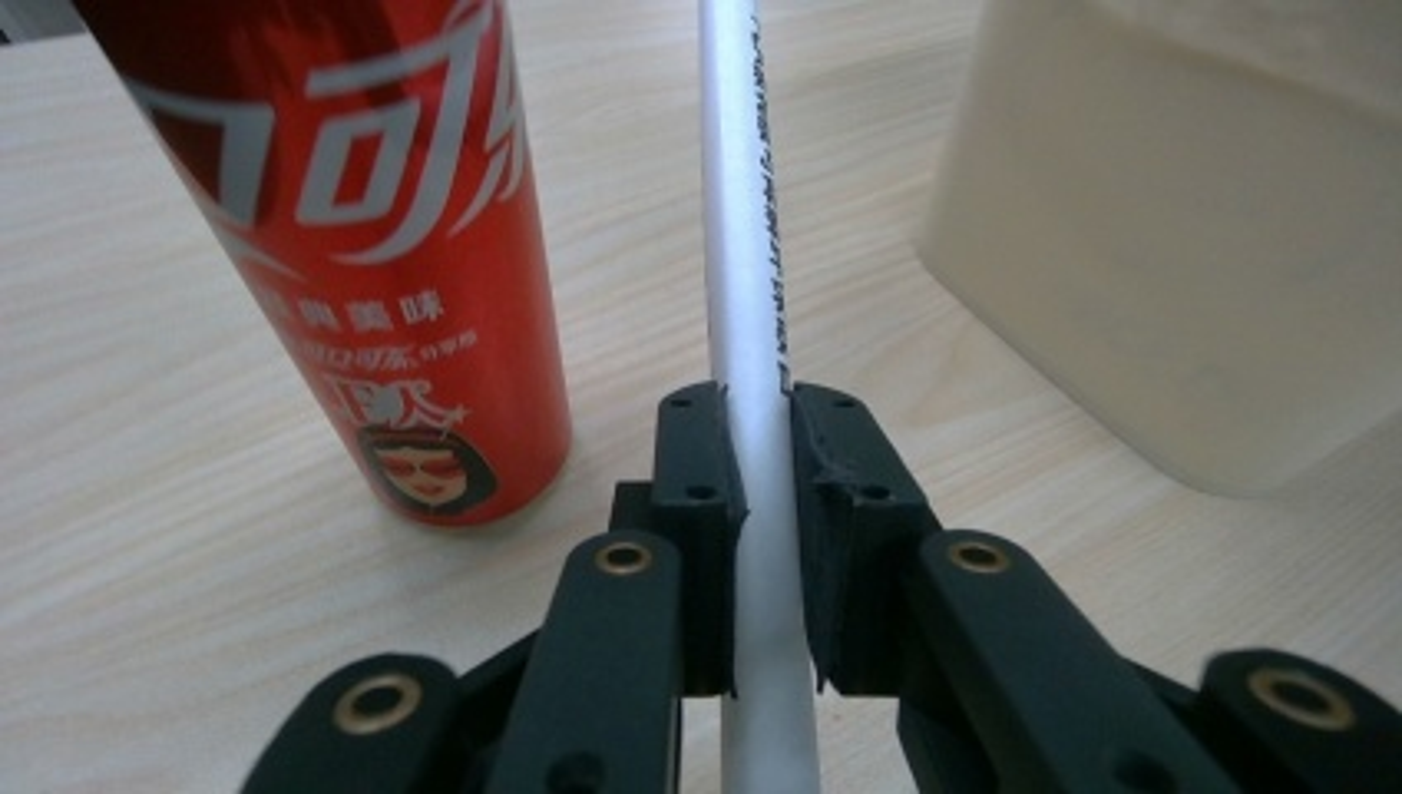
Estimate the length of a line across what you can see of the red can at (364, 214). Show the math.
Actual size ≈ 5.4 cm
Edge pixels: (250, 284), (524, 117)
Apparent size = √((524 − 250)² + (284 − 117)²) = 321 px
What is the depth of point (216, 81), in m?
0.09
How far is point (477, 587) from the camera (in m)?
0.18
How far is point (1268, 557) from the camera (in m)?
0.19
